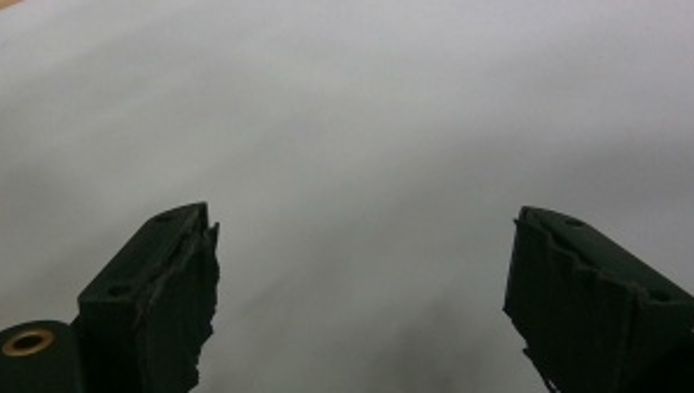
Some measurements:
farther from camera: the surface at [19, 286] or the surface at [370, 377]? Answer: The surface at [19, 286].
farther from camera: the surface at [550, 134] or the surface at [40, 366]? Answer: The surface at [550, 134].
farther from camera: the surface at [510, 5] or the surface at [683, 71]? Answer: The surface at [510, 5].
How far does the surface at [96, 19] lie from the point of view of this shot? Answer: 34 centimetres.
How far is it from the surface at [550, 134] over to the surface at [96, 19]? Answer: 30 centimetres.
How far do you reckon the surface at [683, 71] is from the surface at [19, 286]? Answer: 33 centimetres.
